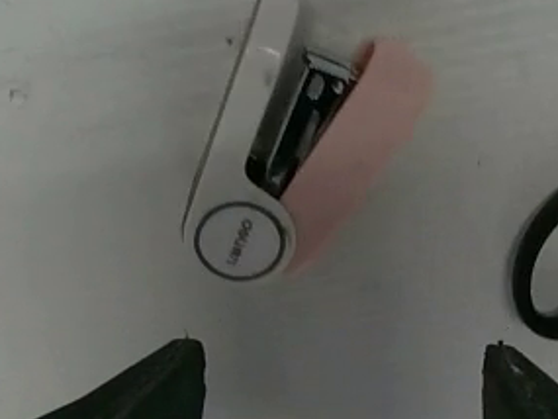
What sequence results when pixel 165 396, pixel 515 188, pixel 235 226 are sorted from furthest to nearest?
pixel 515 188, pixel 235 226, pixel 165 396

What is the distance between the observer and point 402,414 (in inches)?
9.33

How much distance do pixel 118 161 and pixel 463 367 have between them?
11.6cm

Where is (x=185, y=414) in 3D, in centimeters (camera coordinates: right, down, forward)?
(-1.6, 3.6, 13.5)

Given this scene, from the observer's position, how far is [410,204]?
0.205 m

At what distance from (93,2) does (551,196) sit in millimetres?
124

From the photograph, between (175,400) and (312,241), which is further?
(312,241)

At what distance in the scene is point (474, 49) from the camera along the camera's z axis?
0.186 metres

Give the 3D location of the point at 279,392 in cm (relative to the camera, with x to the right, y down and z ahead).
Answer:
(0.0, 5.6, 23.5)

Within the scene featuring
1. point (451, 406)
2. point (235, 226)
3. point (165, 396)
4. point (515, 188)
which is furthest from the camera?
point (451, 406)

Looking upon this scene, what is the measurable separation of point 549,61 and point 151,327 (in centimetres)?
13.1

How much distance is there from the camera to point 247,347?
0.227 m

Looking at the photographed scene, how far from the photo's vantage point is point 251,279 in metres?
0.185

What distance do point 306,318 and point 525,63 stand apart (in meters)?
0.093

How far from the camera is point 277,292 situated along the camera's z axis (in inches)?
8.62

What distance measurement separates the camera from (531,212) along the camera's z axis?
0.204 m

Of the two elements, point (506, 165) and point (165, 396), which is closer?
point (165, 396)

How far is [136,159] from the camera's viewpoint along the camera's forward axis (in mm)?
203

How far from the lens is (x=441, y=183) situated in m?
0.202

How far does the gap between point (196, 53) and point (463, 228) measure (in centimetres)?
8.3

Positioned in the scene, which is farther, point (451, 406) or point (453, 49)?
point (451, 406)

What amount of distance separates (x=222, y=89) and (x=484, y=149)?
68 mm

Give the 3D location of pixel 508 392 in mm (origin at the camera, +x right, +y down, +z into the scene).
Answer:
(35, 28, 113)
